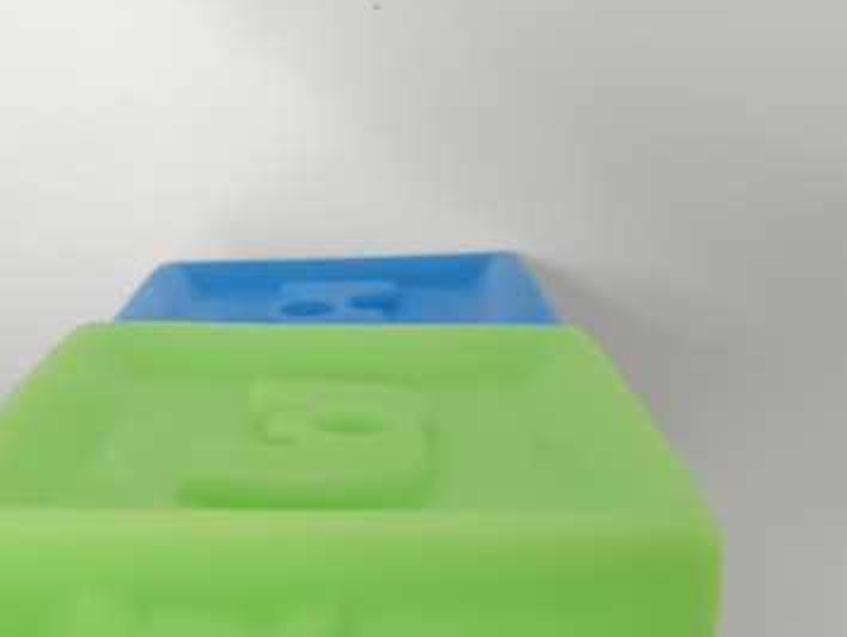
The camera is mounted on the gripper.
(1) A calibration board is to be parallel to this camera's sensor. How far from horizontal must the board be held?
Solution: Around 13°
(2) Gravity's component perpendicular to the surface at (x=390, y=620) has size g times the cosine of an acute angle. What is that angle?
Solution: Around 1°
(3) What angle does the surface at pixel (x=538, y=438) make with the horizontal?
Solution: Around 88°
